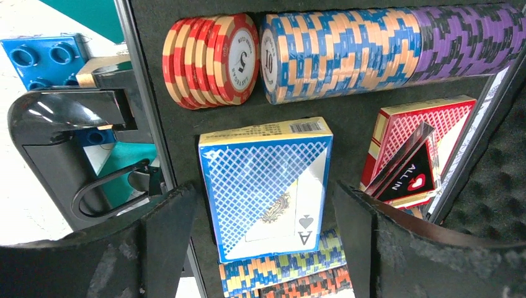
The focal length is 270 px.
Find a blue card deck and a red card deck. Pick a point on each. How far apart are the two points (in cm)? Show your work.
Blue card deck: at (267, 180), depth: about 14.2 cm
Red card deck: at (407, 130), depth: about 16.1 cm
Offset across the image: about 8.9 cm
Depth offset = 16.1 - 14.2 = 1.9 cm
Total distance = sqrt(offset across the image^2 + depth offset^2) = sqrt(8.9^2 + 1.9^2) = 9.1 cm
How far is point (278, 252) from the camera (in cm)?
17.5
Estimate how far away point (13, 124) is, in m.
0.12
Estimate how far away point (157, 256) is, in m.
0.10
